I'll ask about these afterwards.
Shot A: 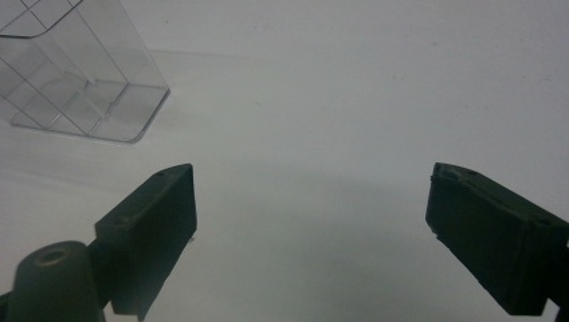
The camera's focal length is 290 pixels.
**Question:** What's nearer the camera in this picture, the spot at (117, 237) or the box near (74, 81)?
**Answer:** spot at (117, 237)

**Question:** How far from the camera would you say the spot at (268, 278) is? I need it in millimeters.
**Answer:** 150

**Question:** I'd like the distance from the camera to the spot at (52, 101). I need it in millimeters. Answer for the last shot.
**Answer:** 194

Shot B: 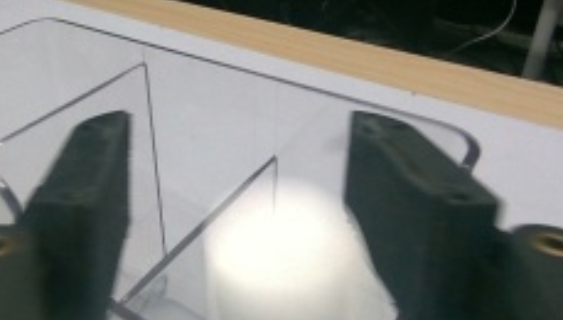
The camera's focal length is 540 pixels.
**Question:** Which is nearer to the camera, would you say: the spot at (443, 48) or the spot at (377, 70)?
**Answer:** spot at (377, 70)

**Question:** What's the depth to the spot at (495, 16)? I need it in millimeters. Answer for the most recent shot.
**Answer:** 1789

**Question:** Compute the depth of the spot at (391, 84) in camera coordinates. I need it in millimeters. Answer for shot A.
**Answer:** 216

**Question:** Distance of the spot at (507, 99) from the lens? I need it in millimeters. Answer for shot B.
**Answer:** 366

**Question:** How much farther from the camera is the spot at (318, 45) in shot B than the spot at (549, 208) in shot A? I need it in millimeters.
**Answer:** 276

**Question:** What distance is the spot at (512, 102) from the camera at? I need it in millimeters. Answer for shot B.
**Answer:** 363

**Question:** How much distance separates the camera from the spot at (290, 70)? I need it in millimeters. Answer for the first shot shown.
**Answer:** 238

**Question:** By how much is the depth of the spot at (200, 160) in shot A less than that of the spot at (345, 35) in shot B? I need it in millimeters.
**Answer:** 1627

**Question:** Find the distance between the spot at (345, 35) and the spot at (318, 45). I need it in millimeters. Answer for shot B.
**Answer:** 1444

